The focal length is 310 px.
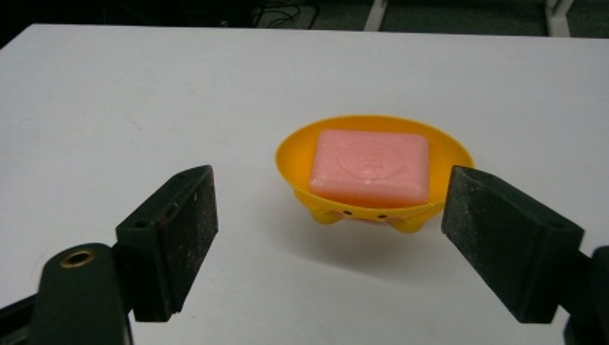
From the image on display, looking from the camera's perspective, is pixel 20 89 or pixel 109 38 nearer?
pixel 20 89

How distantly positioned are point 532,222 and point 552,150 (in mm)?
239

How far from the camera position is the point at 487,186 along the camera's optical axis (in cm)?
8.4

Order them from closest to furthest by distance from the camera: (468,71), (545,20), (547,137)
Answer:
(547,137) → (468,71) → (545,20)

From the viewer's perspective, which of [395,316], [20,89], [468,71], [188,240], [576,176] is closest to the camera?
[188,240]

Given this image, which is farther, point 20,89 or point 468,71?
point 20,89

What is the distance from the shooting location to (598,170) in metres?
0.24

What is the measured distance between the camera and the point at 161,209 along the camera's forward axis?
74 millimetres

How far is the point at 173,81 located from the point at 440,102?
0.30m

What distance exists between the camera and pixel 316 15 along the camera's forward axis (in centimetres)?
152.6

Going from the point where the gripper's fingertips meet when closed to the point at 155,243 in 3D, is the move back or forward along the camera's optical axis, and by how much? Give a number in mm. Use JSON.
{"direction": "back", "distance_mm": 45}

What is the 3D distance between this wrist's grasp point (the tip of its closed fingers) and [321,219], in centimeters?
13.2

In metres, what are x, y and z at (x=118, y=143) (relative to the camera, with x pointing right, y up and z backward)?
(-0.197, 0.032, -0.331)

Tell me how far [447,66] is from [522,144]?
11.1 cm

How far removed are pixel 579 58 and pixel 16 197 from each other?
573 mm

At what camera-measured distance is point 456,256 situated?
217mm

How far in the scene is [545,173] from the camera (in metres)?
0.24

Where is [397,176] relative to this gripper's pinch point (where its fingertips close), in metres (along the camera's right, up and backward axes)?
(0.050, 0.007, -0.084)

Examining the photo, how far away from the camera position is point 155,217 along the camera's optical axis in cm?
7.0

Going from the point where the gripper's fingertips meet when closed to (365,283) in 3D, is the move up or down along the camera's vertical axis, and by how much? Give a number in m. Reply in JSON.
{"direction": "down", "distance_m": 0.068}

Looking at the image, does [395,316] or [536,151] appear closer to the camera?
[395,316]

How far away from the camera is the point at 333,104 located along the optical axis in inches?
12.41

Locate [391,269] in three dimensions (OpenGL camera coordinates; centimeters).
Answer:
(6.2, -6.7, -21.8)

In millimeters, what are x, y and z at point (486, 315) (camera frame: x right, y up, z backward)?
(116, -90, -195)

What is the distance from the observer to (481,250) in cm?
8.5

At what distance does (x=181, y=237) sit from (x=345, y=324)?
16.2 cm

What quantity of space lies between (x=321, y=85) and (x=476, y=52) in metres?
0.17
